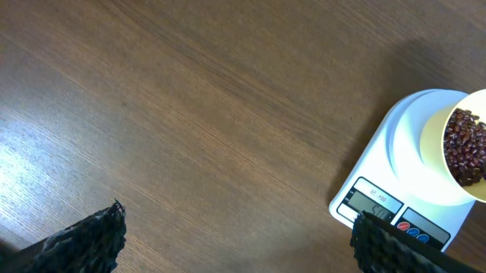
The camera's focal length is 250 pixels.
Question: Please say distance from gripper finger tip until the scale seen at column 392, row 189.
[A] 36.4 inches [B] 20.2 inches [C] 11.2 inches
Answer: [C]

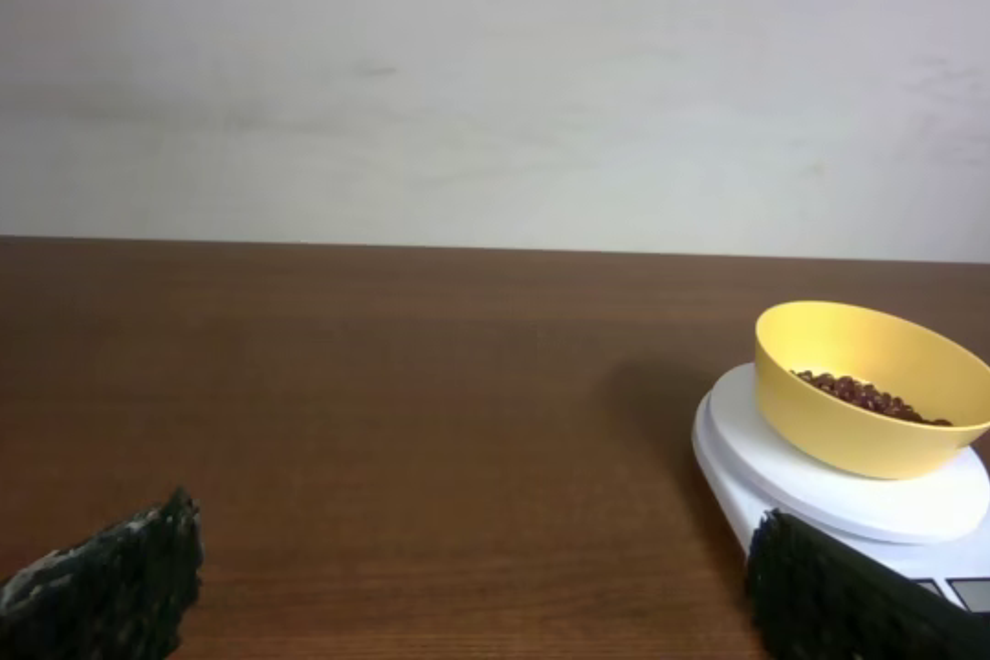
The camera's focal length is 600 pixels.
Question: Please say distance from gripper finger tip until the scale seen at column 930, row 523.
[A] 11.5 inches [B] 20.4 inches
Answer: [A]

